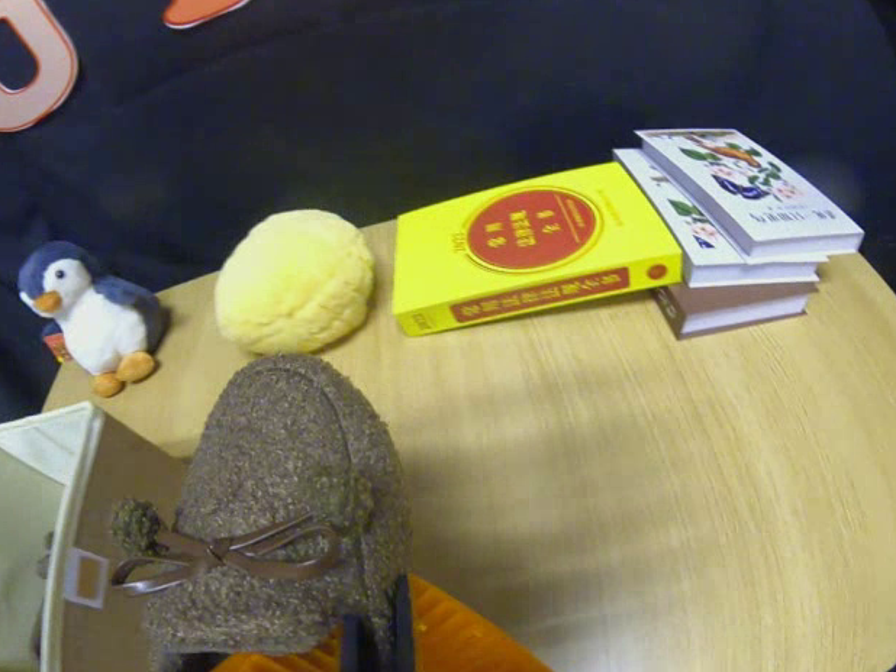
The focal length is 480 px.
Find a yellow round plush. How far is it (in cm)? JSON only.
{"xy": [295, 278], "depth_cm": 40.0}
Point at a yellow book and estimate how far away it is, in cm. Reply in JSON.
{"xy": [525, 246], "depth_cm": 39.9}
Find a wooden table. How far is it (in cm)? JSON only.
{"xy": [716, 532], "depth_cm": 26.1}
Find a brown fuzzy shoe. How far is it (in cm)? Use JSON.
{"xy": [287, 501], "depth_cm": 13.7}
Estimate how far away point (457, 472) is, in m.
0.357
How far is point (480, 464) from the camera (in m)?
0.354
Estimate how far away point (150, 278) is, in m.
0.785
